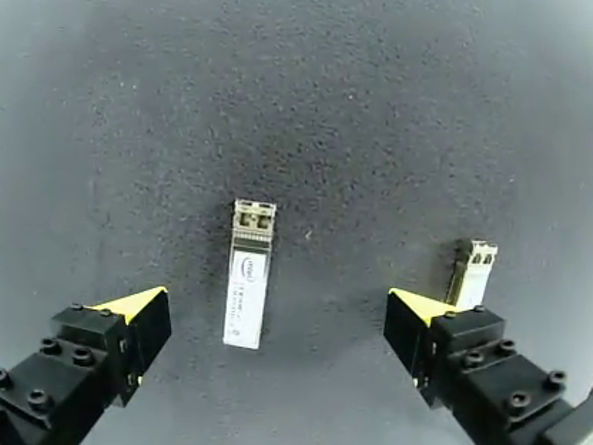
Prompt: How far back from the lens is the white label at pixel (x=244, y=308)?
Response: Approx. 0.102 metres.

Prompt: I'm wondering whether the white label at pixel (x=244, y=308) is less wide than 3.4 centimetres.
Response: Yep.

